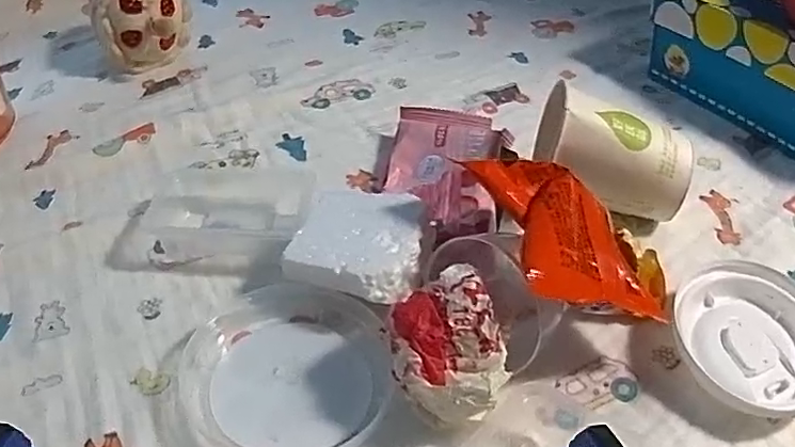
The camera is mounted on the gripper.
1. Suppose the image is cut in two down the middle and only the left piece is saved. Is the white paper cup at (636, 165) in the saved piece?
no
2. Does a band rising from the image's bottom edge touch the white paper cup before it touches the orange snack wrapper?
no
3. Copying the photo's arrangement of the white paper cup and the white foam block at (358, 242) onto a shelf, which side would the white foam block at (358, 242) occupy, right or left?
left
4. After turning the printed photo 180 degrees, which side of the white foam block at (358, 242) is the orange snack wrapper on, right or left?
left
